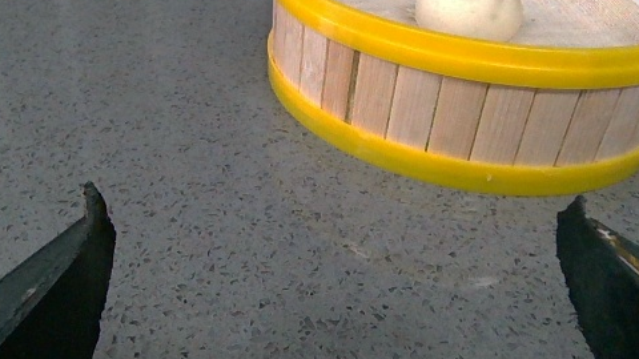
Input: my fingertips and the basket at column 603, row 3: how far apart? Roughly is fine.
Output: 314 mm
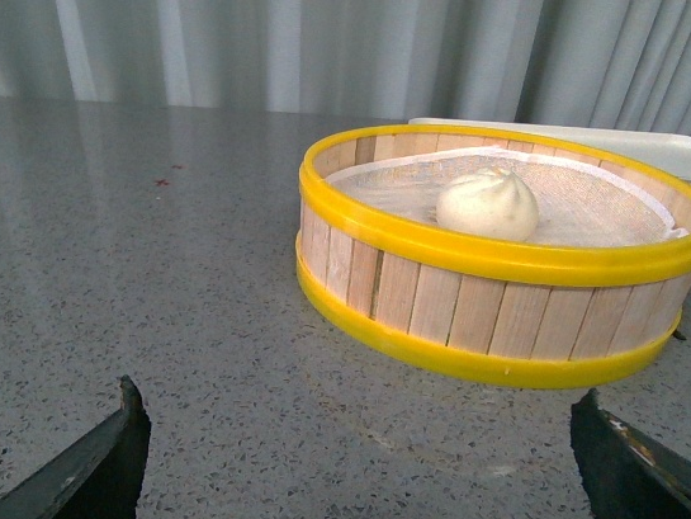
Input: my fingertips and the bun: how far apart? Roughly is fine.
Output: 209 mm
